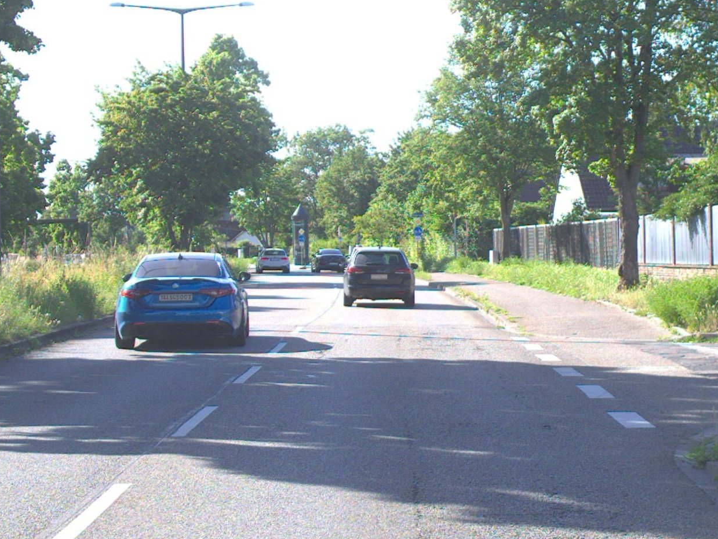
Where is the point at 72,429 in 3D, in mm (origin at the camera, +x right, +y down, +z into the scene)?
(-2454, 1358, 17074)

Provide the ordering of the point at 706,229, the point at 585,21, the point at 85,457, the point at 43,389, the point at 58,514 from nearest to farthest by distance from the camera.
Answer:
1. the point at 58,514
2. the point at 85,457
3. the point at 43,389
4. the point at 585,21
5. the point at 706,229

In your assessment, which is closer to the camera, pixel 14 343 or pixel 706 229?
pixel 14 343

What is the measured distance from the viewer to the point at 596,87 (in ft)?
141

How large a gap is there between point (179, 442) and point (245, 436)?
2.06 feet

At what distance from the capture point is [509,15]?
4146 centimetres

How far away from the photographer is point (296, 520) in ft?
37.1

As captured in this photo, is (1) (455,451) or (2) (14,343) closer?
(1) (455,451)

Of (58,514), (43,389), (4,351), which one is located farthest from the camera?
(4,351)

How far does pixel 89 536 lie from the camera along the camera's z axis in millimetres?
10753

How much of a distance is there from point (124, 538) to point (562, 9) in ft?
101

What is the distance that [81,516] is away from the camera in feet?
37.9

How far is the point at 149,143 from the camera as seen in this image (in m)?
78.7

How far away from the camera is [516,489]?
1263 cm

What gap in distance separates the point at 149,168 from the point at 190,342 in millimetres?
51557

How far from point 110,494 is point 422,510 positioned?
215 centimetres

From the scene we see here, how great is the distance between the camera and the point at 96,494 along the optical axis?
496 inches

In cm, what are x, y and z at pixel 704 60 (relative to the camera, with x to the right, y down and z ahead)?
(756, -454, 4321)

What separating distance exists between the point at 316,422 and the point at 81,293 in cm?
2054

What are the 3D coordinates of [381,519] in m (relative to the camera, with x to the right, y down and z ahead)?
(0.13, 1.42, 11.34)

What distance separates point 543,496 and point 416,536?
1.75m

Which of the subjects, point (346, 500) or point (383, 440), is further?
point (383, 440)

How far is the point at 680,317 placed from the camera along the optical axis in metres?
32.4
